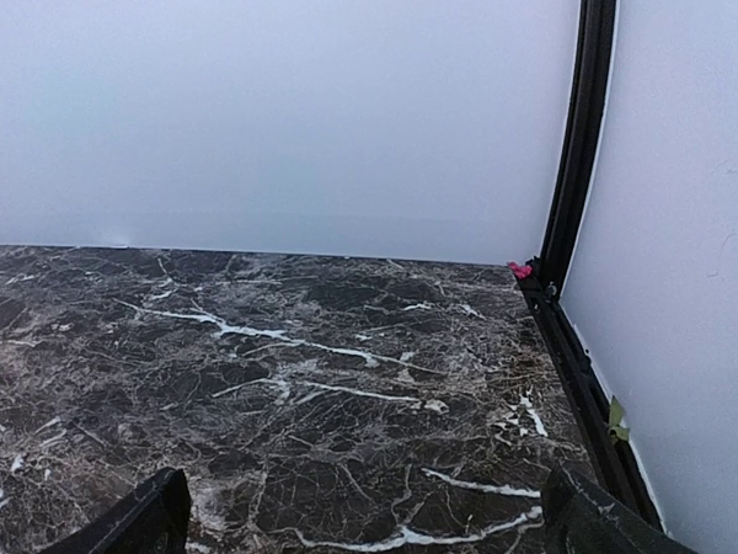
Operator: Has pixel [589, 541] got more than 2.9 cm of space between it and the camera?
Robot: Yes
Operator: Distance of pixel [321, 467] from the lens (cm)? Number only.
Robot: 23.7
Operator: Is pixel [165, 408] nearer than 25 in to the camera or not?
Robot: Yes
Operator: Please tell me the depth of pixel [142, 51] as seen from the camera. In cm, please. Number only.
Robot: 39.3
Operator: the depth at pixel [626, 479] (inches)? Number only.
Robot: 9.5
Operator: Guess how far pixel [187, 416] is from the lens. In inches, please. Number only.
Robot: 10.3
